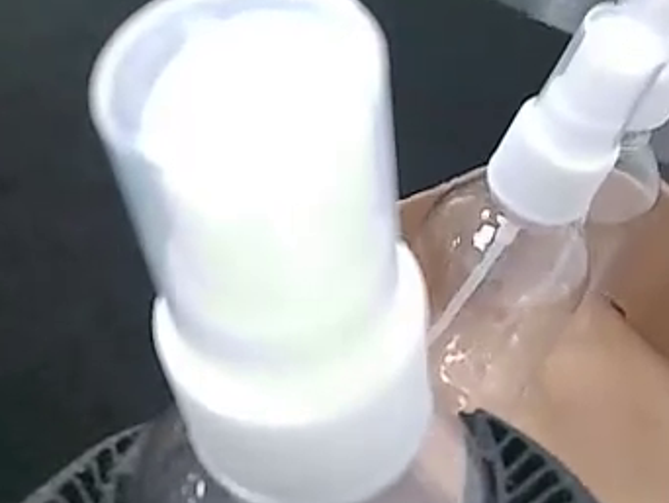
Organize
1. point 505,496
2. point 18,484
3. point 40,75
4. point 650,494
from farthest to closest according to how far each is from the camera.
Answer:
point 40,75, point 650,494, point 18,484, point 505,496

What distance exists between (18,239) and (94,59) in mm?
102

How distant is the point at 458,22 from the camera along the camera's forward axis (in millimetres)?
430

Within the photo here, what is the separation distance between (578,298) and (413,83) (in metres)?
0.20

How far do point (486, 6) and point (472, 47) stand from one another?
0.127 ft

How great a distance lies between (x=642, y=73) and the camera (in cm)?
17.1

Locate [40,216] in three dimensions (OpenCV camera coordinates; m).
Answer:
(-0.099, -0.012, 0.296)

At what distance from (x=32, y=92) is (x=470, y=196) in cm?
20.3

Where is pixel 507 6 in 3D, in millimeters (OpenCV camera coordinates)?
(84, -119, 447)

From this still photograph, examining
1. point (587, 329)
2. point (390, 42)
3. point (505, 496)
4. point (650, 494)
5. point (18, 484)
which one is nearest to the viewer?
point (505, 496)

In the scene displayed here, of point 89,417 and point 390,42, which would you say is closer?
point 89,417

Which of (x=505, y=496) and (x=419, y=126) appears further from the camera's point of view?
(x=419, y=126)

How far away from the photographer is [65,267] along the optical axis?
0.928 feet

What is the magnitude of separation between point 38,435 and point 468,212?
0.13m

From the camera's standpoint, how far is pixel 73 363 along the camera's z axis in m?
0.26

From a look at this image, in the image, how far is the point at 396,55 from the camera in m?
0.40

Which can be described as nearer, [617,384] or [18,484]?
[18,484]

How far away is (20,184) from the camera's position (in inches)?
11.96

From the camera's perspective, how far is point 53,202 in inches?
11.86

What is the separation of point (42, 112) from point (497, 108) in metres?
0.19

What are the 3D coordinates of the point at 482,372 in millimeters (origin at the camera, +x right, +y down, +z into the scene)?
(37, 31, 225)

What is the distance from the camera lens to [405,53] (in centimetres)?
40.3

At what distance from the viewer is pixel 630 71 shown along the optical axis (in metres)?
0.17
